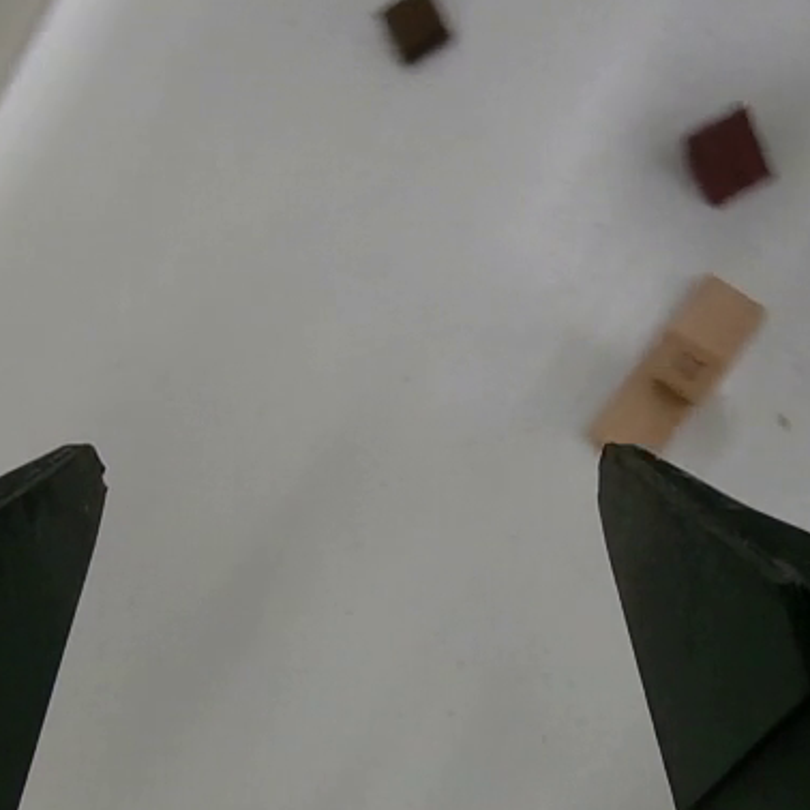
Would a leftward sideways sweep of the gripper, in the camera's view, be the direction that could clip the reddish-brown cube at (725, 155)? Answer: no
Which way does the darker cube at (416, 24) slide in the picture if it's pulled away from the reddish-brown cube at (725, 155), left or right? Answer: left
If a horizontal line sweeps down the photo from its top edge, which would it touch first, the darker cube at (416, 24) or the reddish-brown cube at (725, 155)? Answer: the darker cube
